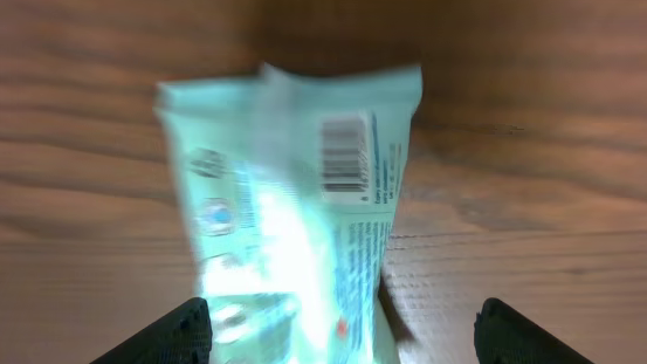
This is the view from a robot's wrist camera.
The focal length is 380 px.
### Is 2 centimeters of forward travel enough to carry the fingertips beyond the point where they line up with the pale green wipes pack @ (288, 142)?
No.

### Which direction should the gripper move sideways to give the pale green wipes pack @ (288, 142) a wide berth?
right

